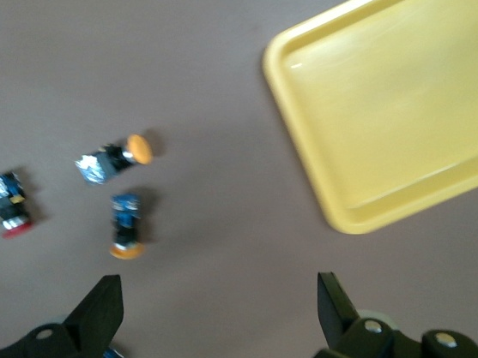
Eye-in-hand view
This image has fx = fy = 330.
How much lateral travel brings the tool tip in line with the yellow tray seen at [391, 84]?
right 19.6 centimetres
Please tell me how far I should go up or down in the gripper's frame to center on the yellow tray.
up 12.2 centimetres
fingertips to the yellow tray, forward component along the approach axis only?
approx. 25.4 centimetres
